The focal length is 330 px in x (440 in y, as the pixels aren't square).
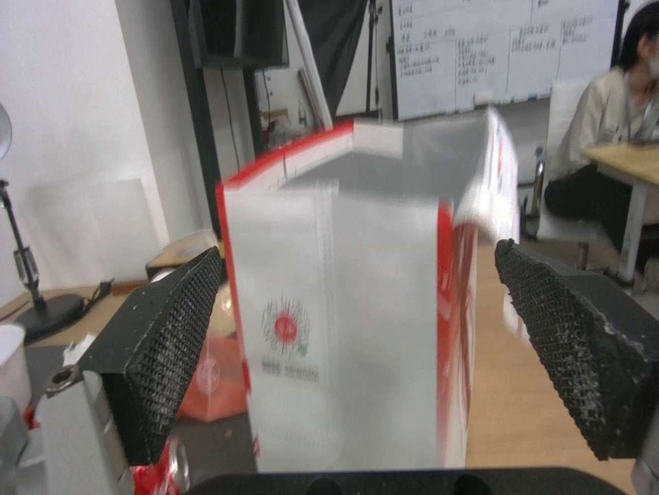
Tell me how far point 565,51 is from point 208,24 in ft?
8.404

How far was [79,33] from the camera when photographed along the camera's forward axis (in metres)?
0.749

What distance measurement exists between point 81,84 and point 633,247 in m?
1.760

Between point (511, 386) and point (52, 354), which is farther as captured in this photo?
point (52, 354)

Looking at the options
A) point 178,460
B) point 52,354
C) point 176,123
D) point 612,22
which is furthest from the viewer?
point 612,22

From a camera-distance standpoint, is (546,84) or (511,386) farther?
(546,84)

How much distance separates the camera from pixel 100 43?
0.749 meters

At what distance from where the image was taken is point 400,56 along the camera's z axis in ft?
7.990

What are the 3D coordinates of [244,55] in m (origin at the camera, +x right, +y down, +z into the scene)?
(-0.254, -0.437, 1.000)

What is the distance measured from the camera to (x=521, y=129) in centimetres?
278.1

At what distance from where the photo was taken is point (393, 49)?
7.910 feet

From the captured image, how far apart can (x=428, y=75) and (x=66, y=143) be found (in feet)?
7.480

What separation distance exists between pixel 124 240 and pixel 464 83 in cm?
239.1

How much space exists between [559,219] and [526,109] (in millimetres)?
1213

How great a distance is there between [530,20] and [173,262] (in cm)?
258.6

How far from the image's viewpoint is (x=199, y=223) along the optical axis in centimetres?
100.3

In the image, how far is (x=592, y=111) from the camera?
156.6 centimetres

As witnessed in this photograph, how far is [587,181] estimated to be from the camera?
1562mm

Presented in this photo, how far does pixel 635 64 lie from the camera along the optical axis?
4.891 ft

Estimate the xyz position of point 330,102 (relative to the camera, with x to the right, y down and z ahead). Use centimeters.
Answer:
(0.6, -45.0, 136.6)

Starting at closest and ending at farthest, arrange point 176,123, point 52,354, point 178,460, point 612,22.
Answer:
point 178,460, point 52,354, point 176,123, point 612,22

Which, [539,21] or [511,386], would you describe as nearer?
[511,386]

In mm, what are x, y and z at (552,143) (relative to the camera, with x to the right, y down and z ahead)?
(1354, -485, 2007)
